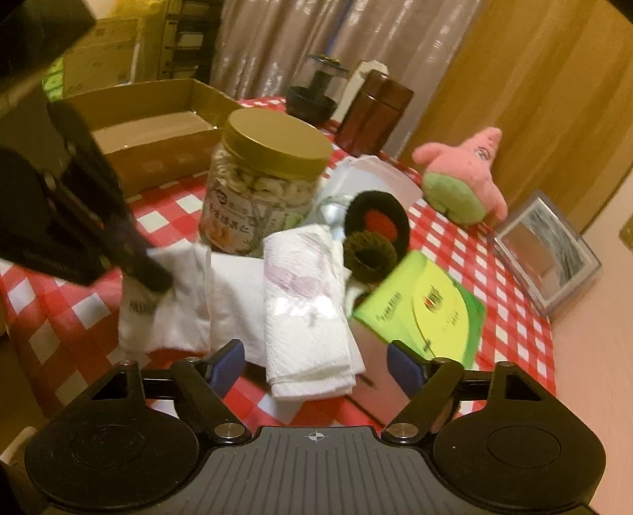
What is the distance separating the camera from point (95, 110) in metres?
0.311

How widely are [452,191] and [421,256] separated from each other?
13.50 inches

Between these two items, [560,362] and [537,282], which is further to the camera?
[537,282]

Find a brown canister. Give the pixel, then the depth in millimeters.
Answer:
[376, 115], 548 millimeters

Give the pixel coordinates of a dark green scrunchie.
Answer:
(370, 249)

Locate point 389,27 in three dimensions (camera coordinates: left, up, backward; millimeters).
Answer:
(-383, 1299, -1121)

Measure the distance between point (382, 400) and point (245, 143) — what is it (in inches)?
8.47

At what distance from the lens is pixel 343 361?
0.538 ft

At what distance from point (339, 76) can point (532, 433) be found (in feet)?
2.319

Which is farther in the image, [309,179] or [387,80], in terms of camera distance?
[387,80]

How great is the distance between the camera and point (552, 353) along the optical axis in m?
0.409

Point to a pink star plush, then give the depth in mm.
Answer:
[467,178], 506 mm

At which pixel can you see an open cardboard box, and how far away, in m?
(158, 123), 0.408 m

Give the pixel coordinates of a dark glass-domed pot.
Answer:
(316, 91)

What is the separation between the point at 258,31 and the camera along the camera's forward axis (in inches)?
56.80

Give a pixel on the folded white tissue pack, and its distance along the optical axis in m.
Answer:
(306, 305), 0.189 m

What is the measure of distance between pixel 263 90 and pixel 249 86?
128mm

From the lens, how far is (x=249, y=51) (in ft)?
5.165

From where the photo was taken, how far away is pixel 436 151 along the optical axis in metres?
0.544

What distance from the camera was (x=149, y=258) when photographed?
0.533ft

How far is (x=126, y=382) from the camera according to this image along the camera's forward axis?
68 millimetres

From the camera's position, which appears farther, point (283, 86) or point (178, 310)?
point (283, 86)

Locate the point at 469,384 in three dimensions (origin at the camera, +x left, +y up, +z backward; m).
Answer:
(-0.046, -0.034, -0.077)
